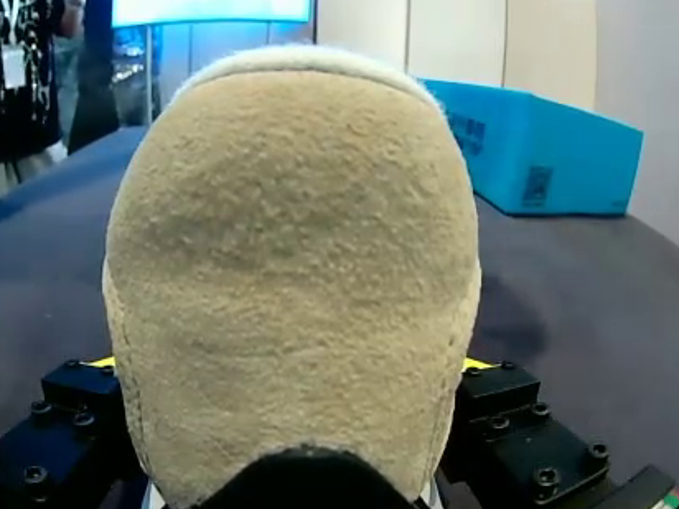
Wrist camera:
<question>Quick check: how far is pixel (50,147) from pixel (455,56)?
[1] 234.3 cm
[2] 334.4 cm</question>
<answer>1</answer>
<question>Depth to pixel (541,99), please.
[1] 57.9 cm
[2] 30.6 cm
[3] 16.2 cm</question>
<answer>2</answer>
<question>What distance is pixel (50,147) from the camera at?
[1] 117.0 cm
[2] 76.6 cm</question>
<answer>2</answer>
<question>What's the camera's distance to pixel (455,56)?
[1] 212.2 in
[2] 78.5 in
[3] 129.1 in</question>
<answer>2</answer>
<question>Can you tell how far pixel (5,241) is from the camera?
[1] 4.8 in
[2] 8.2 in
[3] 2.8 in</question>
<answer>2</answer>
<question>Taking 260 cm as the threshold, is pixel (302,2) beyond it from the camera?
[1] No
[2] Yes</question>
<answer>1</answer>
